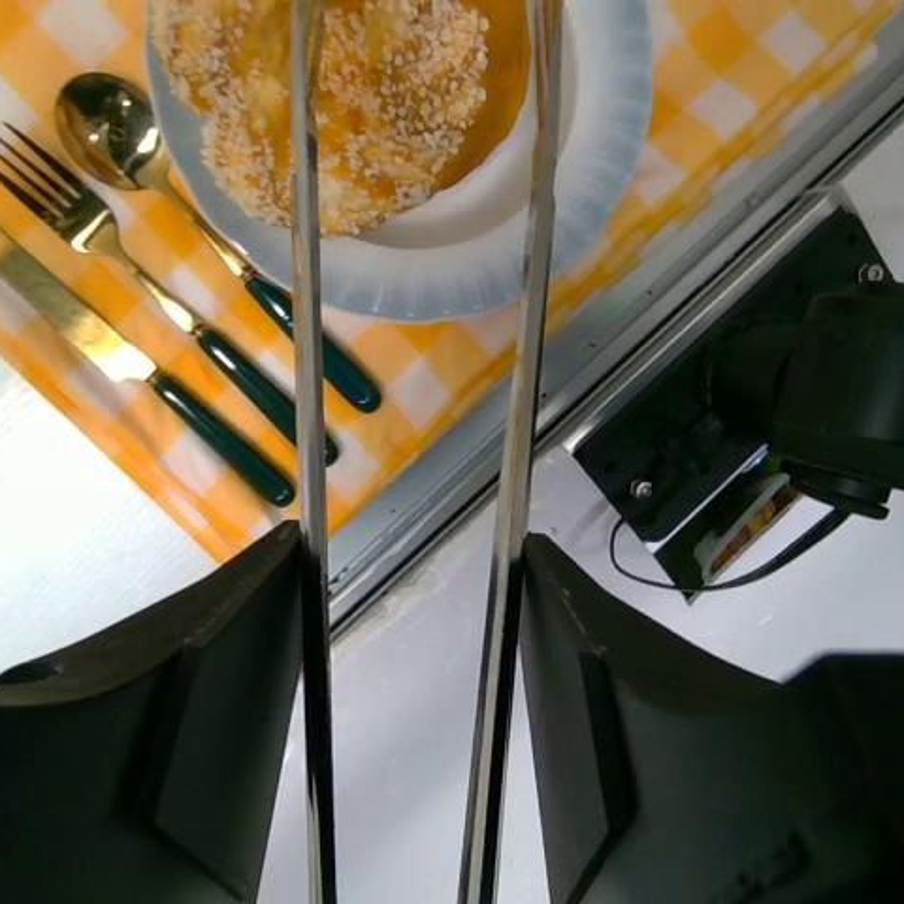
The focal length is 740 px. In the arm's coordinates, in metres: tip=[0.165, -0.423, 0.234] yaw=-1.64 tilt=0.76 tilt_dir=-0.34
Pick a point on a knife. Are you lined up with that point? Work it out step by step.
Knife: at (8, 258)
Spot straight below the gripper: (318, 424)
Offset right in the picture ~ -0.129 m
Offset up in the picture ~ 0.073 m
Picture right, in the arm's axes = (cos(yaw), sin(yaw)) = (cos(-1.64), sin(-1.64)) = (-0.069, -0.998)
Picture up, in the arm's axes = (-sin(yaw), cos(yaw)) = (0.998, -0.069)
Move = offset right * picture right + offset up * picture up = -0.129 * (-0.069, -0.998) + 0.073 * (0.998, -0.069) = (0.082, 0.124) m
New position = tip + move = (0.165, -0.423) + (0.082, 0.124) = (0.247, -0.299) m
Length of the move = sqrt(0.082**2 + 0.124**2) = 0.149 m
Lined up (within 0.02 m)? 0.149 >= 0.02, so no
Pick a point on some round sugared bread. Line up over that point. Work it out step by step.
Round sugared bread: at (422, 76)
Spot straight below the gripper: (318, 424)
Offset right in the picture ~ 0.023 m
Offset up in the picture ~ 0.119 m
Picture right, in the arm's axes = (cos(yaw), sin(yaw)) = (cos(-1.64), sin(-1.64)) = (-0.069, -0.998)
Picture up, in the arm's axes = (-sin(yaw), cos(yaw)) = (0.998, -0.069)
Move = offset right * picture right + offset up * picture up = 0.023 * (-0.069, -0.998) + 0.119 * (0.998, -0.069) = (0.117, -0.031) m
New position = tip + move = (0.165, -0.423) + (0.117, -0.031) = (0.282, -0.454) m
Length of the move = sqrt(0.117**2 + (-0.031)**2) = 0.121 m
Already lined up (within 0.02 m)? 0.121 >= 0.02, so no
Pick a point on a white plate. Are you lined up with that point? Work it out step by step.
White plate: at (443, 262)
Spot straight below the gripper: (318, 424)
Offset right in the picture ~ 0.053 m
Offset up in the picture ~ 0.074 m
Picture right, in the arm's axes = (cos(yaw), sin(yaw)) = (cos(-1.64), sin(-1.64)) = (-0.069, -0.998)
Picture up, in the arm's axes = (-sin(yaw), cos(yaw)) = (0.998, -0.069)
Move = offset right * picture right + offset up * picture up = 0.053 * (-0.069, -0.998) + 0.074 * (0.998, -0.069) = (0.070, -0.058) m
New position = tip + move = (0.165, -0.423) + (0.070, -0.058) = (0.235, -0.481) m
Length of the move = sqrt(0.070**2 + (-0.058)**2) = 0.091 m
Lined up (within 0.02 m)? 0.091 >= 0.02, so no
